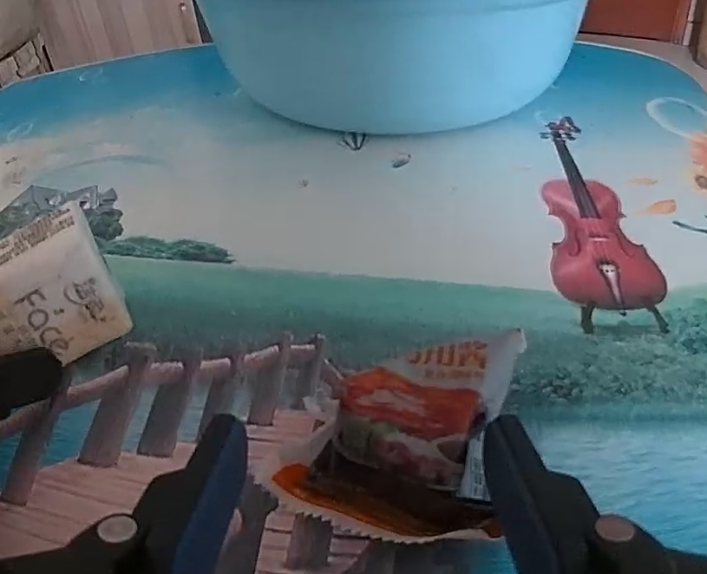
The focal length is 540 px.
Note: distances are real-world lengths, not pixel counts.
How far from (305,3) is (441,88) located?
0.066m

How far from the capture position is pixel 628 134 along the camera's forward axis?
234 millimetres

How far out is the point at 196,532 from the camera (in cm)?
7.8

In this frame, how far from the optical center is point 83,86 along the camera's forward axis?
1.086 ft

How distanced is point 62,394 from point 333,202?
0.408 ft

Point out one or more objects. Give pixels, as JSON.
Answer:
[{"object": "crumpled snack packet", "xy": [415, 439]}]

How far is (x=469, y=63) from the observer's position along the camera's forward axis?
19.2 cm

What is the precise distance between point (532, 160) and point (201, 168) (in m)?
0.149

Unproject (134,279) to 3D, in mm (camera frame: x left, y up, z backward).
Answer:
(82, 3, -189)

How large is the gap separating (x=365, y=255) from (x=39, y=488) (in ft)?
0.440

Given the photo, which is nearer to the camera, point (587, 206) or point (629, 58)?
point (587, 206)

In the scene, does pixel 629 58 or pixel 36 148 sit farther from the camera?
pixel 629 58

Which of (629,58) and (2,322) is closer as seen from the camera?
(2,322)

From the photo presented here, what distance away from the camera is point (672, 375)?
14.3 cm

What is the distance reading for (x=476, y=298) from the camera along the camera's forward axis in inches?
6.70

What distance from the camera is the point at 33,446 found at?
14.2 centimetres

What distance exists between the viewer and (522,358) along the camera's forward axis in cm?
15.3

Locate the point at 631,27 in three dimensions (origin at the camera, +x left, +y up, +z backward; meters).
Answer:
(-0.953, 0.896, -1.494)
